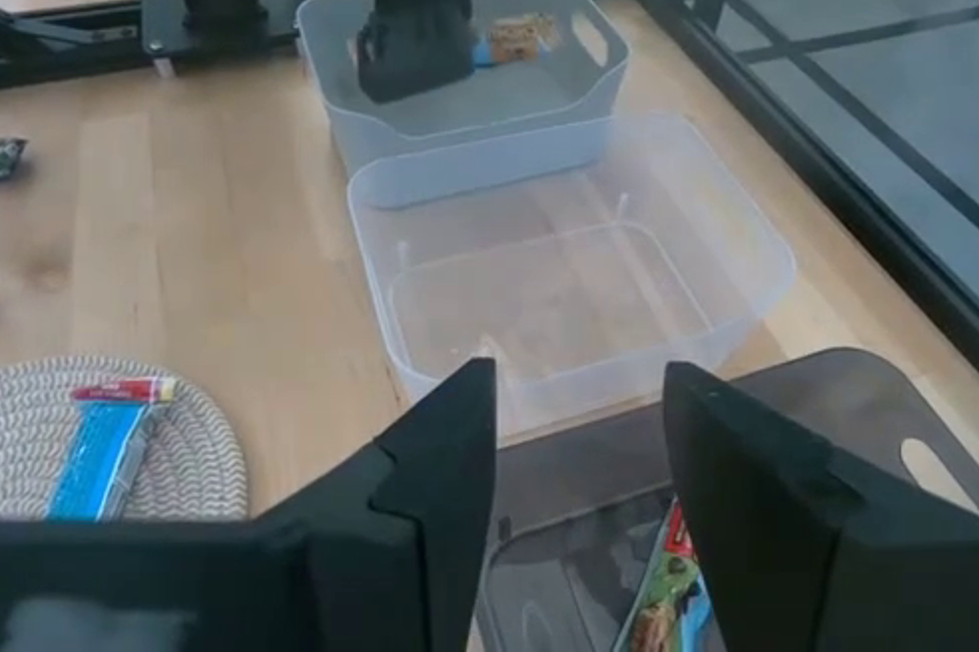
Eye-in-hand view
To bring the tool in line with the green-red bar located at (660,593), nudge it right.
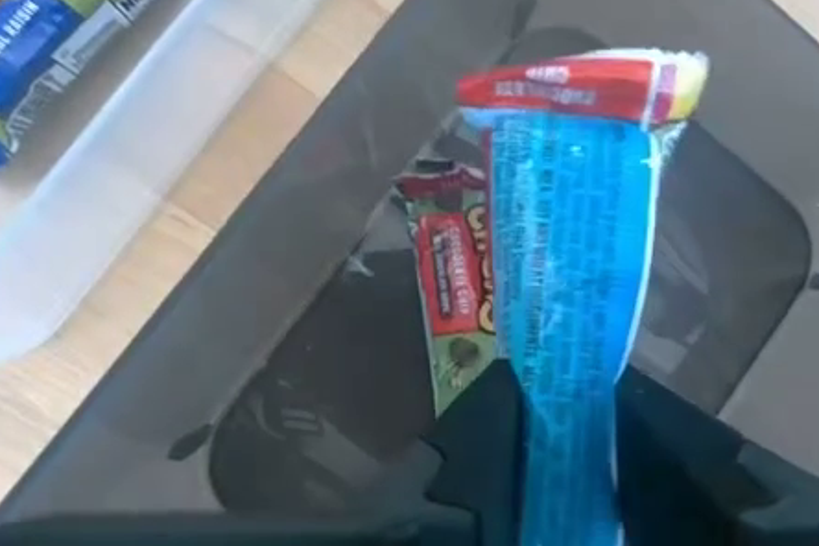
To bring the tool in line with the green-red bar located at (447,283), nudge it left.
